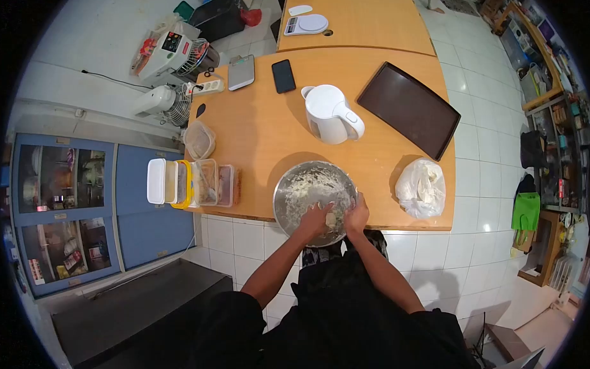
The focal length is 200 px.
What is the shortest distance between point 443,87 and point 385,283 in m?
0.766

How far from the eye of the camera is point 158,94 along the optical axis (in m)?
0.972

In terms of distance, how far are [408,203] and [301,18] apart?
2.994 feet

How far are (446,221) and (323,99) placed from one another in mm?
613

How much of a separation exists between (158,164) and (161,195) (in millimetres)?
106

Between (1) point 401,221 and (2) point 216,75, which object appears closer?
(1) point 401,221

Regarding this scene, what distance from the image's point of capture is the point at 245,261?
5.367 ft

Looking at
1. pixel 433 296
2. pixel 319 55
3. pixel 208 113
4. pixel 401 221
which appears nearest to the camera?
pixel 401 221

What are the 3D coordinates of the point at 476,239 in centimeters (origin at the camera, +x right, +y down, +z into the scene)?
(146.6, 42.6, 102.5)

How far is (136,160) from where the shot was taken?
1290mm

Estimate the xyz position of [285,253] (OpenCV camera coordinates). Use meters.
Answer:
(-0.025, 0.172, 0.471)

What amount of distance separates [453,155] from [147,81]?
200.4 cm

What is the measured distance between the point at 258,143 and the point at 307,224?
38.8 cm

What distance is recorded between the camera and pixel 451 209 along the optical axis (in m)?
0.551

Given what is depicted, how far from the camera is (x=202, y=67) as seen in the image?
1240 millimetres

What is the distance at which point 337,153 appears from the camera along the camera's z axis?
67.6 cm

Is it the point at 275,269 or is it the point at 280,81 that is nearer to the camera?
the point at 275,269

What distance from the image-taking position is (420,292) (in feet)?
3.841

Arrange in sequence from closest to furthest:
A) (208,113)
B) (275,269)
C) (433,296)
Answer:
(275,269)
(208,113)
(433,296)

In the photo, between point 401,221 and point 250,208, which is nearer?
point 401,221

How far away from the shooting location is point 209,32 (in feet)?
4.850

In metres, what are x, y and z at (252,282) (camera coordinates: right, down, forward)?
(-0.102, 0.232, 0.418)

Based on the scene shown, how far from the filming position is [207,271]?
167.3 cm
